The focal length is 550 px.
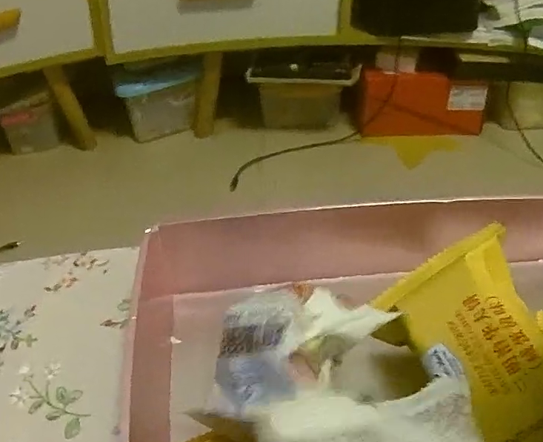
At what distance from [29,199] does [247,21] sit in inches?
18.81

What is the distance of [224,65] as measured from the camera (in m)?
0.974

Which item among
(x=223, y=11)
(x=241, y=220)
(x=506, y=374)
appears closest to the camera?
(x=506, y=374)

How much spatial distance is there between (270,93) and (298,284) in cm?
74.2

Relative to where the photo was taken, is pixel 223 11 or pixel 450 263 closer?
pixel 450 263

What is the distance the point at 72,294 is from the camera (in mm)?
289

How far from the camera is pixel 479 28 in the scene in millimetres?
856

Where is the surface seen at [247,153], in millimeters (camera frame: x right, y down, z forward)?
(-44, -118, 975)

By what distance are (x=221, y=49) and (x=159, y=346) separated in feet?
2.402

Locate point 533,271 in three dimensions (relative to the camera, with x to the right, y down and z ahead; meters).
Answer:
(0.141, 0.024, 0.276)

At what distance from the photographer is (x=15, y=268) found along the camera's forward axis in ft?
1.013

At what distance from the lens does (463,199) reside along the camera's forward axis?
254mm

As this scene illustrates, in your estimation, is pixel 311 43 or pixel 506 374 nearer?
pixel 506 374

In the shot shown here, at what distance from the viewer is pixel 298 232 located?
0.260m

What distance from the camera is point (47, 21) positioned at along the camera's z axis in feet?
2.721

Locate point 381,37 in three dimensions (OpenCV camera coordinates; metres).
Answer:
(0.165, -0.307, 0.870)

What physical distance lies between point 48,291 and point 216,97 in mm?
739

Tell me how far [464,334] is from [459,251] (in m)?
0.043

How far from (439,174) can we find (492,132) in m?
0.193

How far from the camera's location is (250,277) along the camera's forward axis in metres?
0.273

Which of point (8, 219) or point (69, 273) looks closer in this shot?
point (69, 273)

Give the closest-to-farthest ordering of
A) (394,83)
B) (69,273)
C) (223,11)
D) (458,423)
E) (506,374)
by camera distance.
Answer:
1. (458,423)
2. (506,374)
3. (69,273)
4. (223,11)
5. (394,83)

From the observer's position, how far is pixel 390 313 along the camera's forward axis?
8.27 inches
